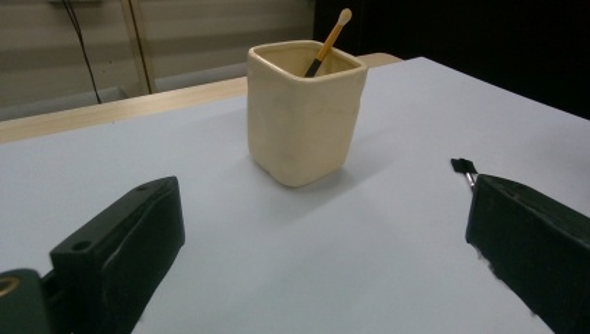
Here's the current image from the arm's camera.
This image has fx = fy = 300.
Could you tell me the width of the cup? Answer in a sentence.
Answer:
To fit around the cup, the fingers should spread 9.6 centimeters.
The cup length? Answer in a sentence.
Answer:
The estimated length of the cup is 13.5 centimeters.
